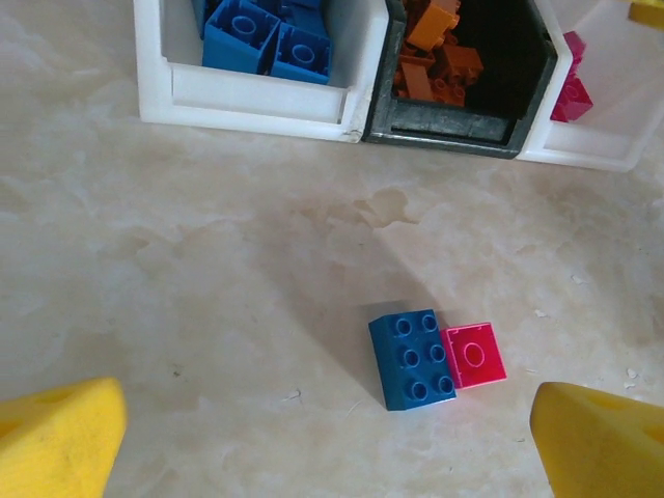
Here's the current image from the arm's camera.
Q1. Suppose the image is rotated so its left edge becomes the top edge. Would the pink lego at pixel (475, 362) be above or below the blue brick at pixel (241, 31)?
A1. Below.

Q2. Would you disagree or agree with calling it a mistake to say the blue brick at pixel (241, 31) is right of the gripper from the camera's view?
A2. Agree.

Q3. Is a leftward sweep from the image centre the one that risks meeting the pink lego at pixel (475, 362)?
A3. No.

